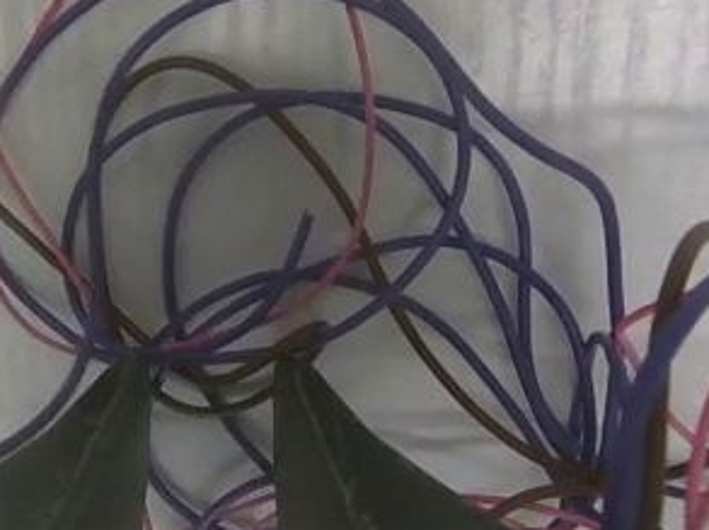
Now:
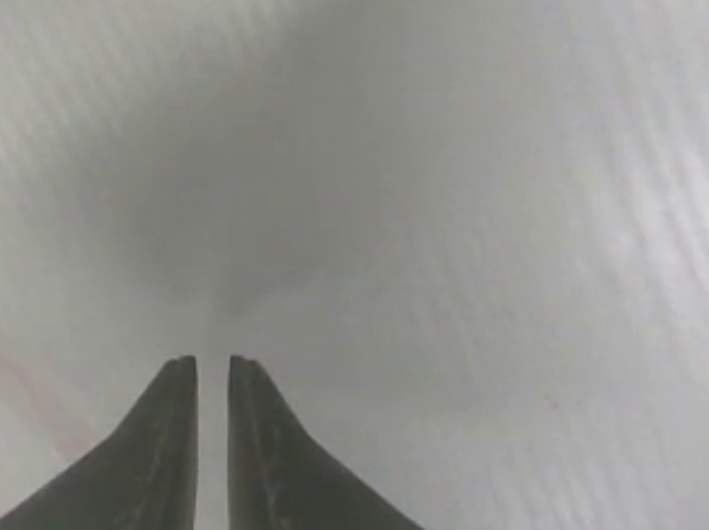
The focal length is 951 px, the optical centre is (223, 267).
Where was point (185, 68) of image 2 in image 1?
out of view
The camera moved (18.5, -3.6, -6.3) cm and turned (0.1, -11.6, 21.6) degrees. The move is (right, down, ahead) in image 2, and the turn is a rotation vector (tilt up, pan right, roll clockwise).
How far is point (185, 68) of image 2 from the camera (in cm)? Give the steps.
Same point in image 1: out of view, so can't triangulate
Depth ≈ 15.9 cm
